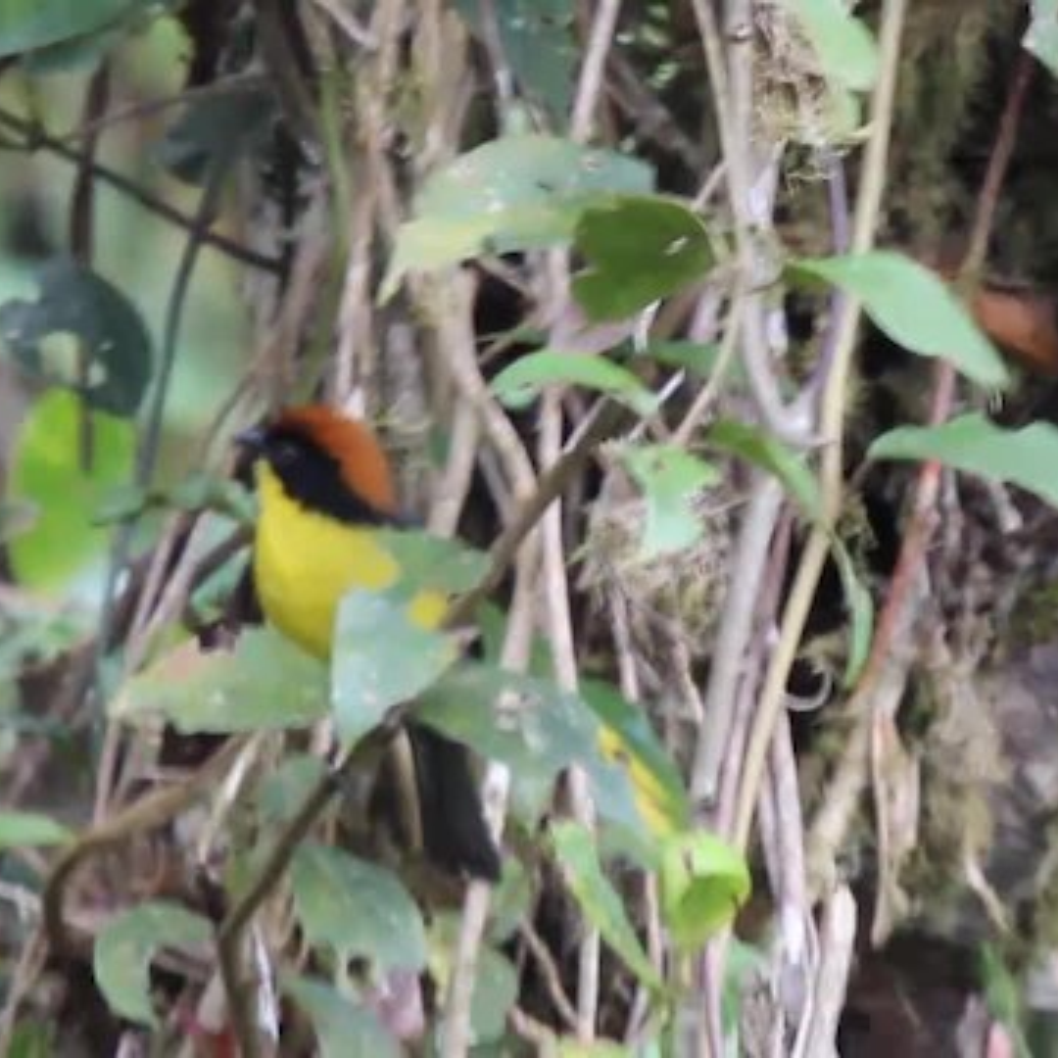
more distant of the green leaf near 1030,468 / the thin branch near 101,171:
The thin branch
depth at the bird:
4.3 ft
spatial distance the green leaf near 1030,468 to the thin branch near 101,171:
1.4 ft
